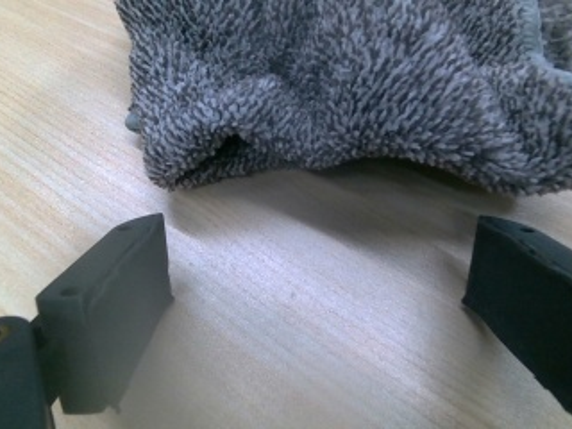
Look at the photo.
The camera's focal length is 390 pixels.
estimated depth of the point at (92, 381): 6 cm.
the point at (99, 351) or the point at (204, 242) in front: The point at (99, 351).
the point at (378, 117) depth: 9 cm.
the point at (431, 159) depth from viewpoint: 9 cm.
